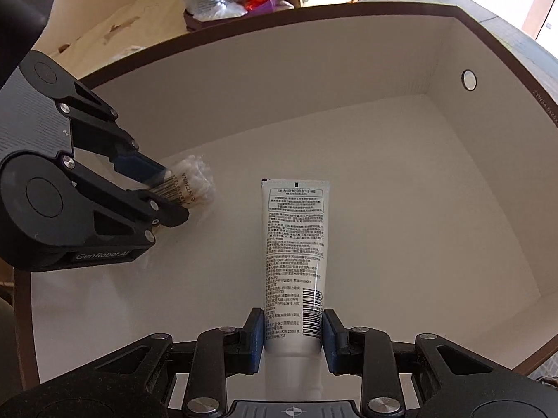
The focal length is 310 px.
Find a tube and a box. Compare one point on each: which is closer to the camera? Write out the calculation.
Tube: pixel (294, 254), depth ≈ 13.6 cm
Box: pixel (501, 212), depth ≈ 21.2 cm
Depths: 13.6 < 21.2
Closer: tube
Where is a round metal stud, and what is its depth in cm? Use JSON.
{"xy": [468, 79], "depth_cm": 21.3}
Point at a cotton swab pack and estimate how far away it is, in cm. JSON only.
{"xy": [190, 181], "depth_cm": 18.6}
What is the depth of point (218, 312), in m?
0.191
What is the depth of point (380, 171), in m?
0.228
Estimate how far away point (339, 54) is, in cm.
20.1
